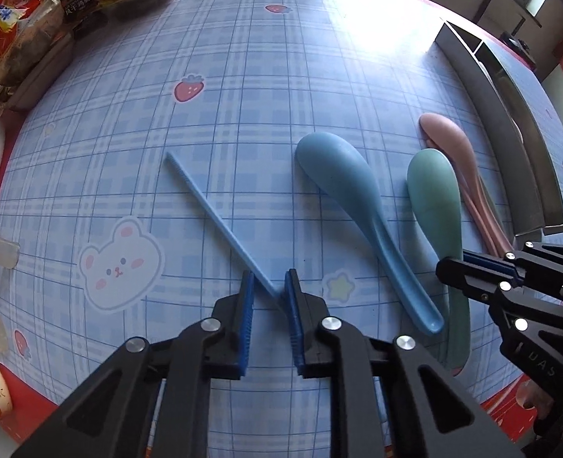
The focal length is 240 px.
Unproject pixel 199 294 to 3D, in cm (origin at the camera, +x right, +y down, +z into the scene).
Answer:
(-4.4, 3.6, 12.5)

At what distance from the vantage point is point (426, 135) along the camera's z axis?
15.4 centimetres

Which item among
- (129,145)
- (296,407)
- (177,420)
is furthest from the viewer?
(129,145)

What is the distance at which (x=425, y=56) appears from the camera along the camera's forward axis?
184 mm

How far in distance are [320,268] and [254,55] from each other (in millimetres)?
172

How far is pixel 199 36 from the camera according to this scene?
0.561ft

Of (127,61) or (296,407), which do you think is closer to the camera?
(296,407)

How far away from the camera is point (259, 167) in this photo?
0.466 ft

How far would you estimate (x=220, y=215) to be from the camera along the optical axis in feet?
0.44

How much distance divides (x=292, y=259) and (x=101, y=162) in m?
0.15

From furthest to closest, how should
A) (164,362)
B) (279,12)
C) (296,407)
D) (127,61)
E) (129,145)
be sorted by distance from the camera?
(279,12) → (127,61) → (129,145) → (296,407) → (164,362)

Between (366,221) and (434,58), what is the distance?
0.24m

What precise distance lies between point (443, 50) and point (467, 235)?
23.7 centimetres

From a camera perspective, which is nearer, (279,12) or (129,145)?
(129,145)

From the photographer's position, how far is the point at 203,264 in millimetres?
128

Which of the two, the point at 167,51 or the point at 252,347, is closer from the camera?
the point at 252,347

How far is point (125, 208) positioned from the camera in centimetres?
13.2

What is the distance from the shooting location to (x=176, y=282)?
0.410 ft

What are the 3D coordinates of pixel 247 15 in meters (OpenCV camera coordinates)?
(-0.032, -0.222, 0.182)

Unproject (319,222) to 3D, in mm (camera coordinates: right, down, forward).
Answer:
(21, -4, 133)

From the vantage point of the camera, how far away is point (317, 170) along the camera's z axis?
0.420 feet

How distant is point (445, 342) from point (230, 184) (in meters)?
0.17

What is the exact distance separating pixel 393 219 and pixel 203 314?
121 millimetres
